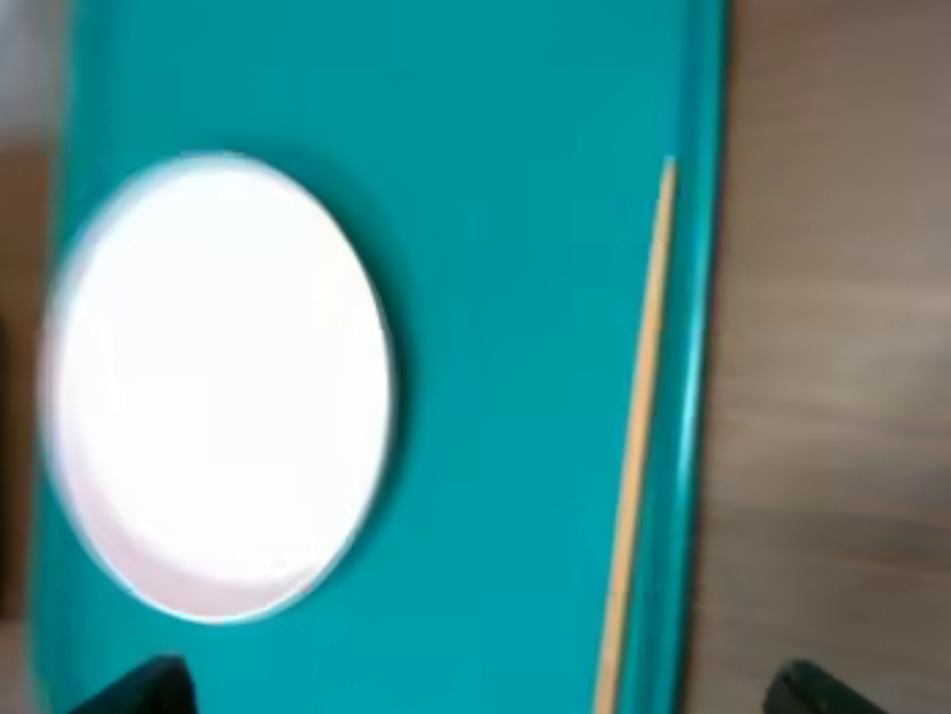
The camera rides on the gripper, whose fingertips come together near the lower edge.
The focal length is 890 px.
The Euclidean distance from the gripper fingertips to the chopstick seen at (628, 521) is 204mm.
The TCP must translate sideways to align with the white plate seen at (219, 388), by 111mm to the left.
The gripper's remaining advance to be level with the white plate seen at (219, 388) is 266mm.
